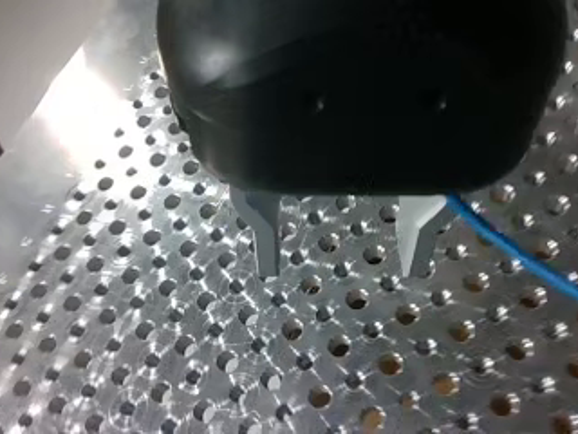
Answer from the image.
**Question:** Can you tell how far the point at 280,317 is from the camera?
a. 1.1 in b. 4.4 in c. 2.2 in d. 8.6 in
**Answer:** d

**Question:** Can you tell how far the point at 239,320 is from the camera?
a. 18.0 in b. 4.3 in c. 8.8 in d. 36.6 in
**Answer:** c

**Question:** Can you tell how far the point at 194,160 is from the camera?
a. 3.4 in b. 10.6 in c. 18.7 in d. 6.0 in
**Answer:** b

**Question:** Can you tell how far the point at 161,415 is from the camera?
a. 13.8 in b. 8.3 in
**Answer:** b

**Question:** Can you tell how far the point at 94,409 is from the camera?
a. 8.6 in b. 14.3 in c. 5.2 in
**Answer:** a

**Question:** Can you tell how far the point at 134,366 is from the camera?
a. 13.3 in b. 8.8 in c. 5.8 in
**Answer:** b

